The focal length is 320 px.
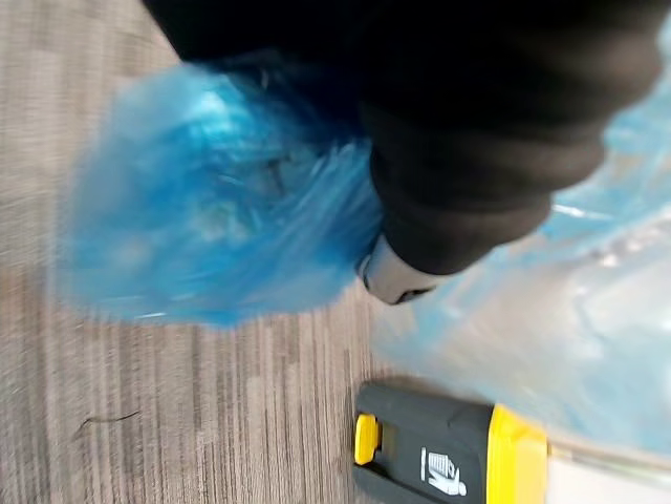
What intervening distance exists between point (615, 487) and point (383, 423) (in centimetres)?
55.6

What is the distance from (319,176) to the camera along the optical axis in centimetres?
8.8

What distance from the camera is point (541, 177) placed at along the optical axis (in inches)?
2.25

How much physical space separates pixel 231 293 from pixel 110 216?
4.4 centimetres

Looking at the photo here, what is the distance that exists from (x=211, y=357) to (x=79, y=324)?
0.725 feet

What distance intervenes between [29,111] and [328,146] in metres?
0.58

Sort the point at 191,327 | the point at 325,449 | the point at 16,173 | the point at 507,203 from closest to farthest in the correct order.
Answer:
the point at 507,203 → the point at 16,173 → the point at 191,327 → the point at 325,449

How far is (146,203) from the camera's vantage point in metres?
0.09

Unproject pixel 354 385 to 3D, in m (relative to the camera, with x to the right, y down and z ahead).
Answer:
(0.030, 0.370, 0.940)

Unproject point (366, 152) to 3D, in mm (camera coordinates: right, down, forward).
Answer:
(6, -29, 86)

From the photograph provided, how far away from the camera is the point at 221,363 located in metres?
0.63

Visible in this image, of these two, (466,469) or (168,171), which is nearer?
(168,171)

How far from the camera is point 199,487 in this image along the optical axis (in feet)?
1.93

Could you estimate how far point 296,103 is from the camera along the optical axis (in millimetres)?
74

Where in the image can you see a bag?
[461,341]

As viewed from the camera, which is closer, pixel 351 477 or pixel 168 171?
pixel 168 171

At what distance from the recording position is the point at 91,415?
18.49 inches

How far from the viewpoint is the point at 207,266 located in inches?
4.09
